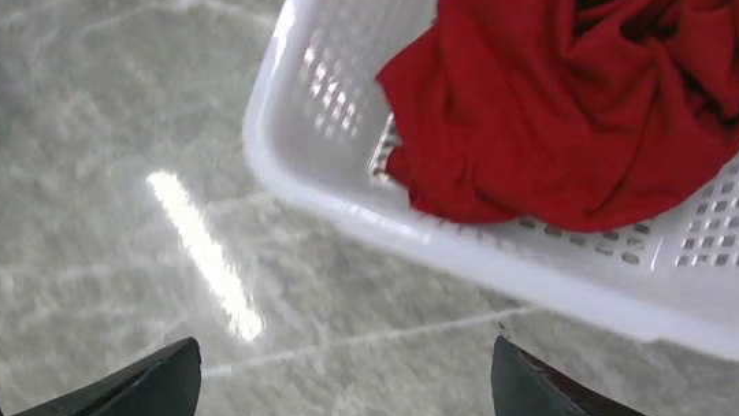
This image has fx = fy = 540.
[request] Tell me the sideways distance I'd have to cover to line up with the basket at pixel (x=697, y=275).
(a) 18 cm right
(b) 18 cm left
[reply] (a) 18 cm right
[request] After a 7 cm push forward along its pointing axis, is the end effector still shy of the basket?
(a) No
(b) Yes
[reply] (b) Yes
